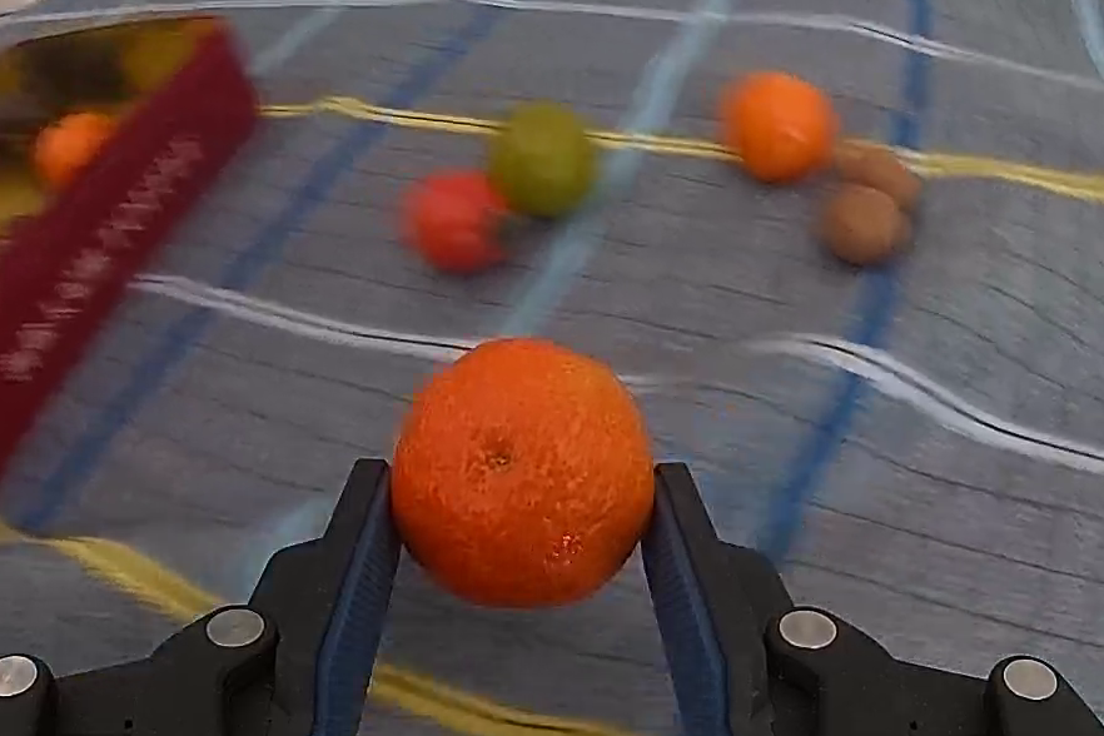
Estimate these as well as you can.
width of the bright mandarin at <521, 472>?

1.5 inches

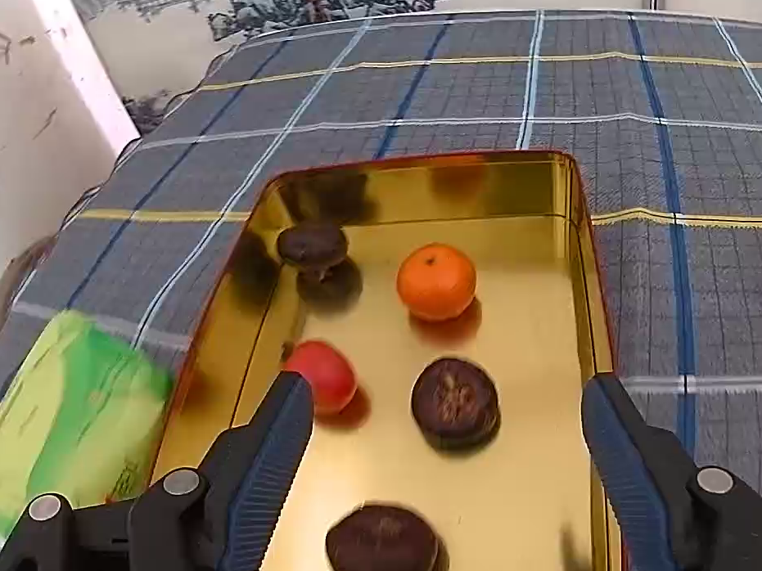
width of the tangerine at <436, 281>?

1.5 inches

